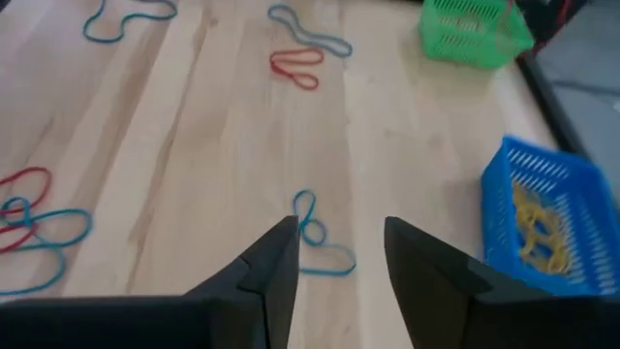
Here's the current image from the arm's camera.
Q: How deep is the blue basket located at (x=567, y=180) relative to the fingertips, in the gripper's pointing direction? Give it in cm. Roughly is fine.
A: The blue basket located at (x=567, y=180): 23 centimetres.
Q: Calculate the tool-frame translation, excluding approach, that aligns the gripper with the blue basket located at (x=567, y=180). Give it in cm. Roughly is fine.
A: Move 28 centimetres to the right and 7 centimetres down.
